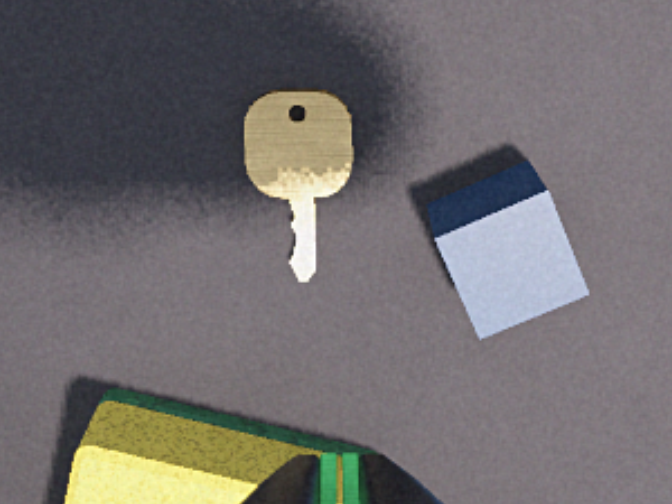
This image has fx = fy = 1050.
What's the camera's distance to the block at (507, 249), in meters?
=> 0.225 m
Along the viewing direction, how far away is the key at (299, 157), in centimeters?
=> 24.1 cm
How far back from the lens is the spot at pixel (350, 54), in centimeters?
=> 23.7 cm
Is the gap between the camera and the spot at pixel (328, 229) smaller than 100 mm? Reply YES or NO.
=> NO
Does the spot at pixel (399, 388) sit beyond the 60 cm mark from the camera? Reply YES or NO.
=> NO
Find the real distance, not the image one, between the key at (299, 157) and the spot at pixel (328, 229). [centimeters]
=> 2.0 cm
